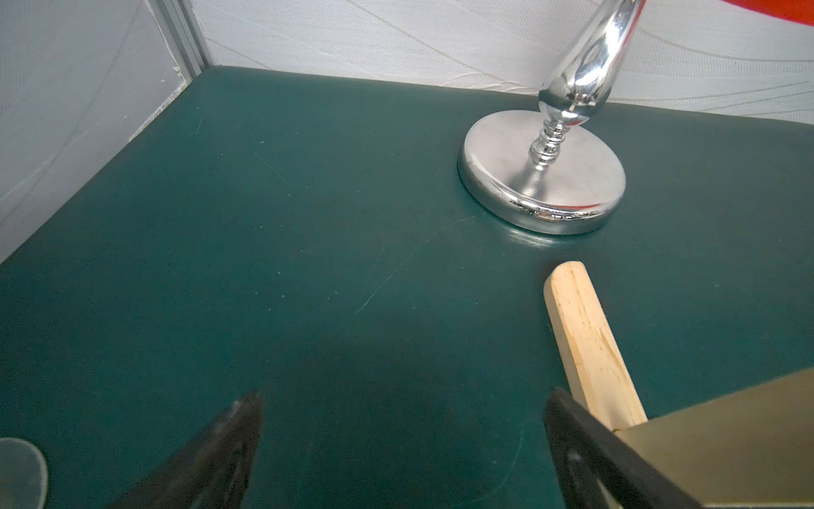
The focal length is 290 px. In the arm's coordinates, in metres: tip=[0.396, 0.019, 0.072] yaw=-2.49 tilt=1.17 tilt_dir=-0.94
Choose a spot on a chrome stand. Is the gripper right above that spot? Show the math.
Chrome stand: at (541, 172)
Going straight down, the gripper lands at: (397, 440)
Gap right in the image ≈ 0.121 m
Gap up in the image ≈ 0.180 m
Image right, in the arm's axes = (cos(yaw), sin(yaw)) = (cos(-2.49), sin(-2.49)) = (-0.795, -0.606)
Image up, in the arm's axes = (-sin(yaw), cos(yaw)) = (0.606, -0.795)
Move = gap right × image right + gap up × image up = 0.121 × (-0.795, -0.606) + 0.180 × (0.606, -0.795) = (0.013, -0.216) m
Target = tip + move = (0.396, 0.019) + (0.013, -0.216) = (0.409, -0.197) m
Length of the move = √(0.013² + (-0.216)²) = 0.216 m
Lined up (within 0.02 m)? 0.216 ≥ 0.02, so no
